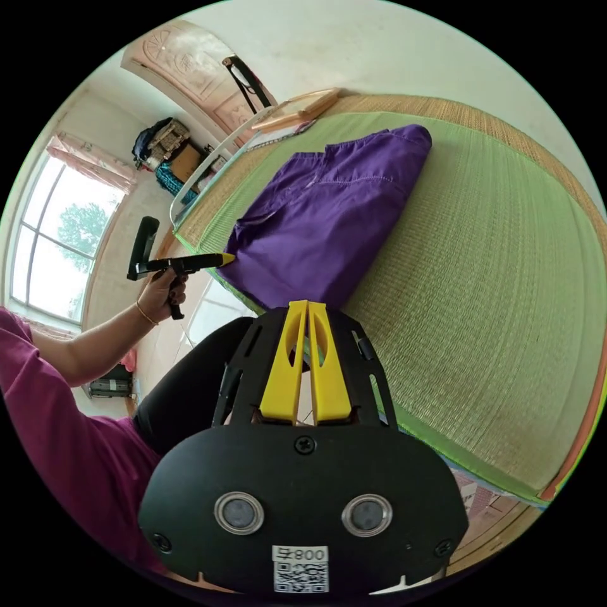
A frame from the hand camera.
From pixel (x=415, y=248), how far is pixel (x=329, y=404), in cm?
Answer: 24.9 cm
How far from the camera would you say pixel (x=329, y=404) is, in cm?
Answer: 6.3 cm
Depth of pixel (x=238, y=286) from the viewer, in cm?
Answer: 30.7 cm
Pixel (x=415, y=248): less than 9.4 cm from camera?
Answer: nope
I'm wondering how far pixel (x=343, y=269) is from pixel (x=267, y=392). Answer in cm.
Answer: 19.0 cm
